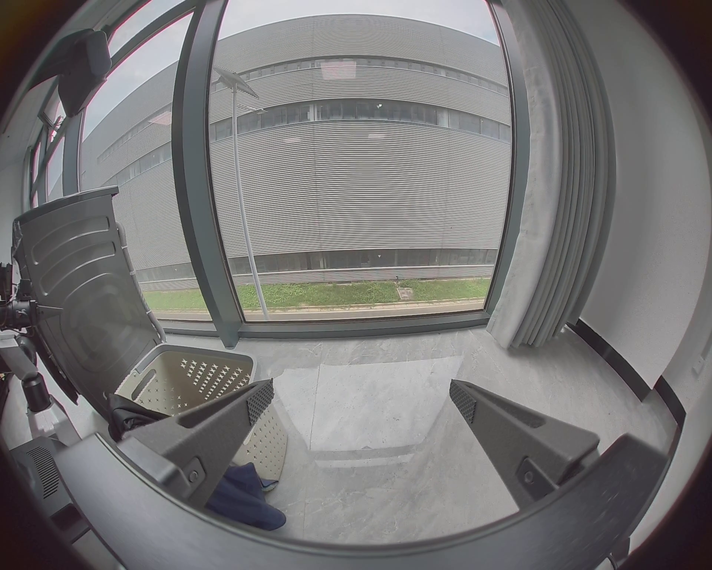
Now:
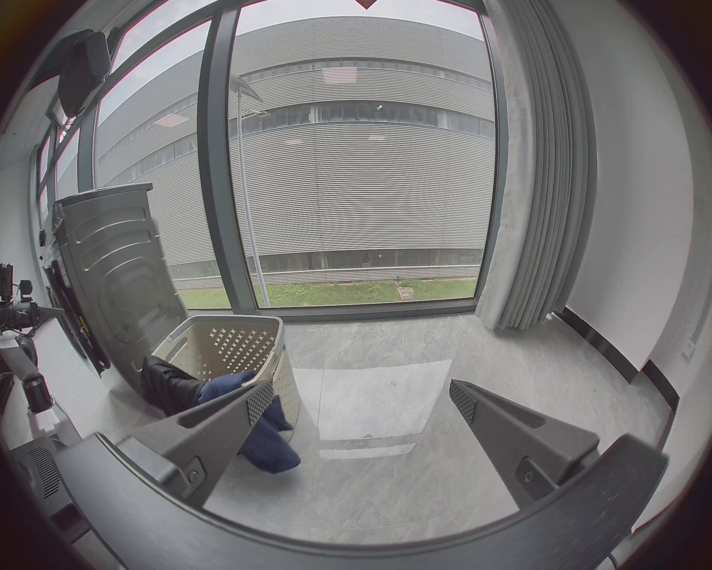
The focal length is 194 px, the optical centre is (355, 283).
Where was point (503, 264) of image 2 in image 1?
[522, 276]
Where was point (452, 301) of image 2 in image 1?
[460, 314]
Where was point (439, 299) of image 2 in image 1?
[447, 311]
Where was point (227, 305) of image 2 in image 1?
[209, 317]
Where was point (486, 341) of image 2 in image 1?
[499, 362]
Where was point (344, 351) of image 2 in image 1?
[339, 376]
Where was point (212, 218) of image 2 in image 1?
[187, 224]
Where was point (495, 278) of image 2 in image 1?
[512, 292]
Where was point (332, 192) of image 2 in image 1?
[325, 190]
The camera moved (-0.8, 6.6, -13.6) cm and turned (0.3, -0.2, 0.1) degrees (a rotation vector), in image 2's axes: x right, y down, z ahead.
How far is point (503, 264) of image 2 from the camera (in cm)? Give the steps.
Match in image 1: (522, 276)
Lens distortion: too large to triangulate
Depth by eye ≈ 80.0 cm
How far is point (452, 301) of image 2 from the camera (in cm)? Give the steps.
Match in image 1: (460, 314)
Lens distortion: too large to triangulate
Depth by eye ≈ 115.1 cm
